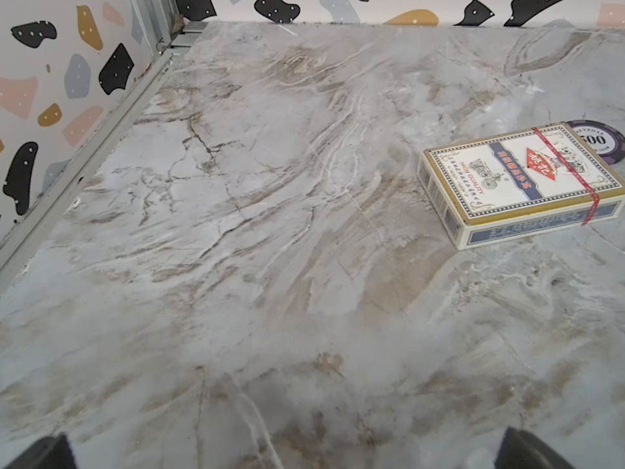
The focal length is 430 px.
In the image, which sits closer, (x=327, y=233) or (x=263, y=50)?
(x=327, y=233)

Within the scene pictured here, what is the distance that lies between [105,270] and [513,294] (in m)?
0.217

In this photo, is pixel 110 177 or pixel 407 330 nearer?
pixel 407 330

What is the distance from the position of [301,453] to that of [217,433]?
0.036m

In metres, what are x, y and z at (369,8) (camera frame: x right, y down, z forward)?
(0.054, -0.208, 0.417)

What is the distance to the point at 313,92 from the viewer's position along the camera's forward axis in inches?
13.52

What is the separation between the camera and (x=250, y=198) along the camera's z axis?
271 mm

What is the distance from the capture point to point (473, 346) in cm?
20.2

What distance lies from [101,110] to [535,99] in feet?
1.231

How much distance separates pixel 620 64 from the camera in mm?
329

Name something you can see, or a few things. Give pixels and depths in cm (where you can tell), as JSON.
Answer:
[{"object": "poker chip", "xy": [601, 138]}, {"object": "card deck", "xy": [521, 183], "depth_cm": 23.8}]

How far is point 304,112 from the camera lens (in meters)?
0.327

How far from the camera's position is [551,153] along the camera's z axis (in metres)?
0.251

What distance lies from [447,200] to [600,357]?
93mm

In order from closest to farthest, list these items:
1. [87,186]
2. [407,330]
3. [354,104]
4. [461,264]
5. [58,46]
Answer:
[407,330] < [461,264] < [87,186] < [354,104] < [58,46]

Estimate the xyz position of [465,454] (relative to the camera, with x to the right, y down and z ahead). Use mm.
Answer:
(58, 78, 175)

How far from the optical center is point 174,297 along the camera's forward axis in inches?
9.00

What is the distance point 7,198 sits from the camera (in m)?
0.325
